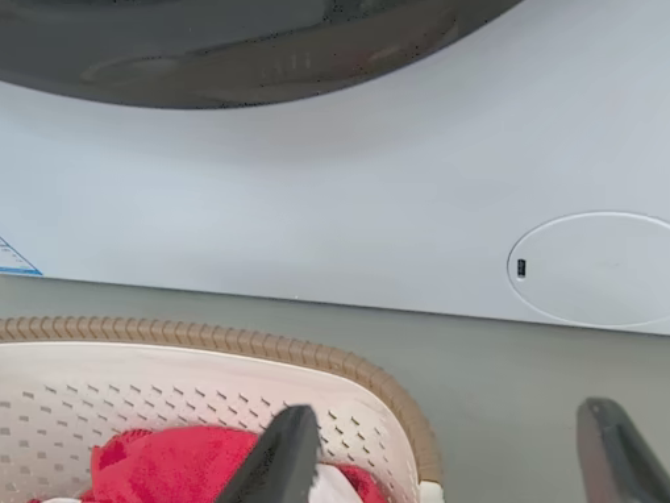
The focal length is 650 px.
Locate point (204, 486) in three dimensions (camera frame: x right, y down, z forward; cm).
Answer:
(-6.6, 12.0, 33.4)

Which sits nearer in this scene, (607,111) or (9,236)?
(607,111)

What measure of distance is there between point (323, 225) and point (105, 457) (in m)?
0.172

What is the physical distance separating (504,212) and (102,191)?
211 mm

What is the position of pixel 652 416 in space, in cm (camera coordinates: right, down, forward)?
(19.2, 10.0, 36.1)

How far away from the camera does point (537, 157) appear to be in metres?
0.252

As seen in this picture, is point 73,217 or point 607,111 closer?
point 607,111

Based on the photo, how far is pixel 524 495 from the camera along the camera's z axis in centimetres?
35.7

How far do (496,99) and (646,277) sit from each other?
12.8 centimetres

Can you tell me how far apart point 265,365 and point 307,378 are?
2.0 centimetres

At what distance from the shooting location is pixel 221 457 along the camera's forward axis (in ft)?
1.105

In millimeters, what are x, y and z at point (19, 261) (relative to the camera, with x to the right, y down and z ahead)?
(-208, 8, 466)

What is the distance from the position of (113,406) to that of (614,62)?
0.293 metres

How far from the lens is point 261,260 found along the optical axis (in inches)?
14.90

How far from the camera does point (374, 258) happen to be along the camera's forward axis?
1.139ft

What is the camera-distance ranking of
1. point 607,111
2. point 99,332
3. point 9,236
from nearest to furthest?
1. point 607,111
2. point 99,332
3. point 9,236

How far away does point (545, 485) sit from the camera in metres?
0.358

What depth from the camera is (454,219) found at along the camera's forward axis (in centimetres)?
29.9

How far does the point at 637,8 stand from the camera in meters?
0.189

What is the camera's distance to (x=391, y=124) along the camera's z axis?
0.261 meters

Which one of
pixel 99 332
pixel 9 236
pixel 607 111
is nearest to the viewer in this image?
pixel 607 111

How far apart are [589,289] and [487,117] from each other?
0.124 metres
